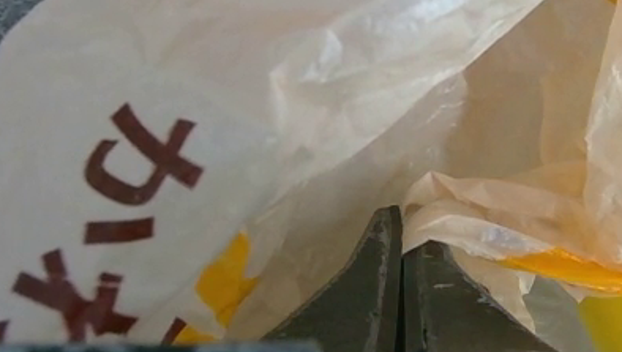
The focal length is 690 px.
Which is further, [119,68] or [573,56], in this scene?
[573,56]

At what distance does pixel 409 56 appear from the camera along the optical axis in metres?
0.114

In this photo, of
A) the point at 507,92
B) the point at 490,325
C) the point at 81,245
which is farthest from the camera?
the point at 507,92

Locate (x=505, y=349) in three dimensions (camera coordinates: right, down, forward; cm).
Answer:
(2.2, 2.0, 7.7)

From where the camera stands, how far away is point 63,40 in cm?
11.6

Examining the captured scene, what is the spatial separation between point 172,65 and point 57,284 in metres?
0.037

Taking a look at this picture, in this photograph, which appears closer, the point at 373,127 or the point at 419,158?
the point at 373,127

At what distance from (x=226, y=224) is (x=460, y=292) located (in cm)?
3.8

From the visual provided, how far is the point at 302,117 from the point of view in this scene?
11.1cm

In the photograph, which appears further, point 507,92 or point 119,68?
point 507,92

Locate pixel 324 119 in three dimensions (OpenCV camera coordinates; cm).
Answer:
(0.3, -0.9, 11.3)

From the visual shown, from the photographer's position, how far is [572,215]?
12.6 centimetres

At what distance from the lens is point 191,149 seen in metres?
0.108

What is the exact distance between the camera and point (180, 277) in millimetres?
109

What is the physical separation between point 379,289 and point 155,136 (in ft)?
0.135

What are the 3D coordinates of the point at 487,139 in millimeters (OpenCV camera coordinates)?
(40, -8, 151)

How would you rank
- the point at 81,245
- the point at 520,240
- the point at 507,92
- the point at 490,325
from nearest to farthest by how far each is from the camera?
the point at 490,325 < the point at 81,245 < the point at 520,240 < the point at 507,92

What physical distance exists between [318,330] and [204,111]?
0.041 m

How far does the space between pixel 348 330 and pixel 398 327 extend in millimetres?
10

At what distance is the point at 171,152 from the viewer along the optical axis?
0.353 ft

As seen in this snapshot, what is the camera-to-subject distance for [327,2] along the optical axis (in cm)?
11.2

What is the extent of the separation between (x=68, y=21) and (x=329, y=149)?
4.7cm

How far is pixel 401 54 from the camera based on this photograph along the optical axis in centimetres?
11.4
